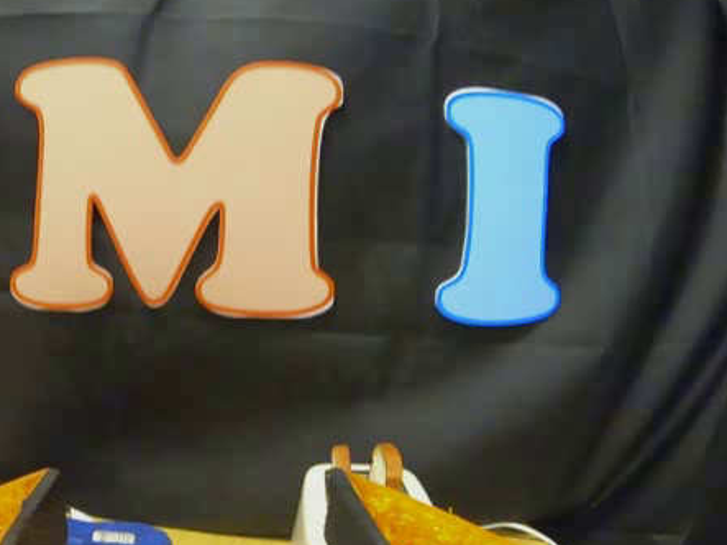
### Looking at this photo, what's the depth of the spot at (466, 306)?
approximately 24.7 inches

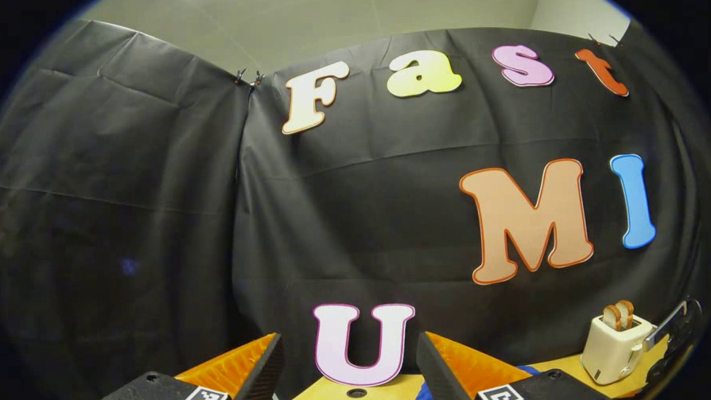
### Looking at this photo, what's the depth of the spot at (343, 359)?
approximately 21.4 inches

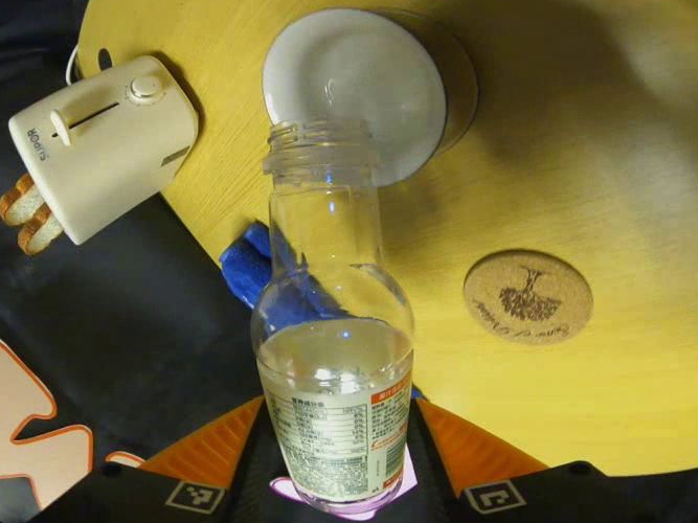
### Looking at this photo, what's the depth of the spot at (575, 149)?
approximately 4.7 inches

